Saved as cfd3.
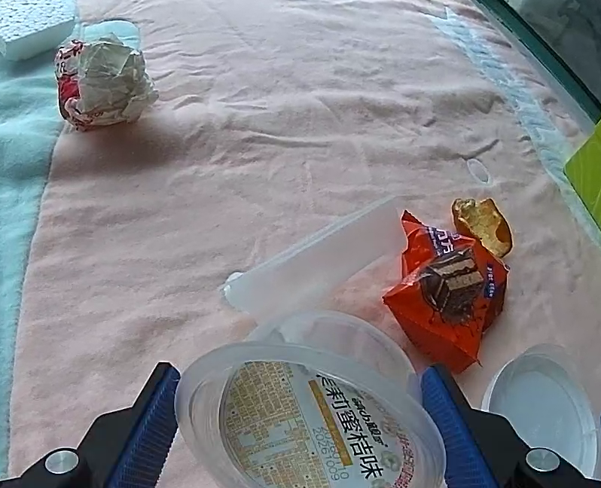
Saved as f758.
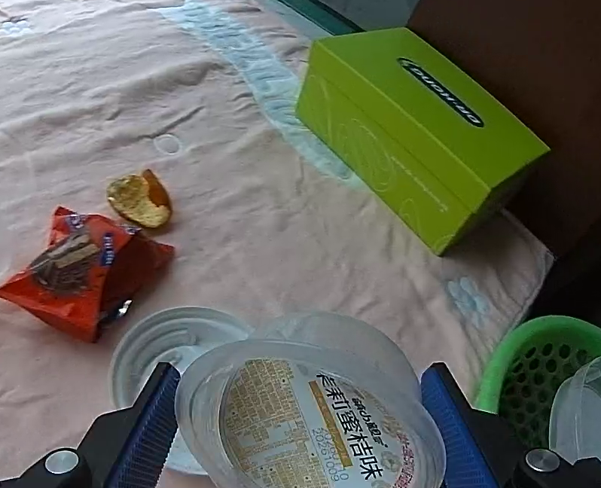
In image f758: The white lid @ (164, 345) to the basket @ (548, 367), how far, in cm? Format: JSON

{"value_cm": 32.7}

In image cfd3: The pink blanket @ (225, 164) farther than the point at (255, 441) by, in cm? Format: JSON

{"value_cm": 14.3}

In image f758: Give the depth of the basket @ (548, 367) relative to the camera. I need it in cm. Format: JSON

{"value_cm": 36.5}

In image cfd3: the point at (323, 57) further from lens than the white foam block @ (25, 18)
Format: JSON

{"value": true}

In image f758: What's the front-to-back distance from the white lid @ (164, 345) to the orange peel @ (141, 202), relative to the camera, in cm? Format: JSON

{"value_cm": 5.2}

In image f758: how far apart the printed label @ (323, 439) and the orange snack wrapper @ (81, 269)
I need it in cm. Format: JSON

{"value_cm": 18.1}

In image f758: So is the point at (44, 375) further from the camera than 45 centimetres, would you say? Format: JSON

{"value": false}

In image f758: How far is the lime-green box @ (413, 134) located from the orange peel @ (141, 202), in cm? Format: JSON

{"value_cm": 21.3}

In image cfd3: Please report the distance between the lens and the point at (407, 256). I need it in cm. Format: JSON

{"value_cm": 26.0}

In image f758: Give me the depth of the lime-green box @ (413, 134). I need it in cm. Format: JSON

{"value_cm": 35.7}

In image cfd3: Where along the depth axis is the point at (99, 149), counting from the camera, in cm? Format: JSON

{"value_cm": 22.9}

